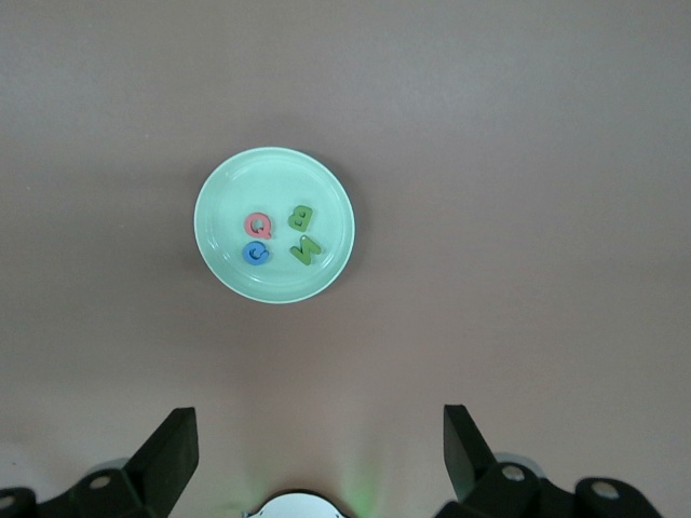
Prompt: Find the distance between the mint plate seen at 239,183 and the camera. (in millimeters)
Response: 522

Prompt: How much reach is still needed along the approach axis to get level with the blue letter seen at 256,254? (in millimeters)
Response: 386

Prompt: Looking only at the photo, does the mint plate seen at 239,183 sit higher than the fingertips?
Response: yes

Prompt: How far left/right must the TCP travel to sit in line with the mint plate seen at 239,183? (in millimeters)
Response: 122 left

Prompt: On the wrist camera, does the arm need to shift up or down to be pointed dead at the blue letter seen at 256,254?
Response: up

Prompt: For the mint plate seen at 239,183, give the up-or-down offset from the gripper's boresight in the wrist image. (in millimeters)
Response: 113 up

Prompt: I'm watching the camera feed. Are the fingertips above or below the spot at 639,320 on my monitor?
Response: below

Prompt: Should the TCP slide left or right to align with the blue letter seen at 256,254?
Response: left

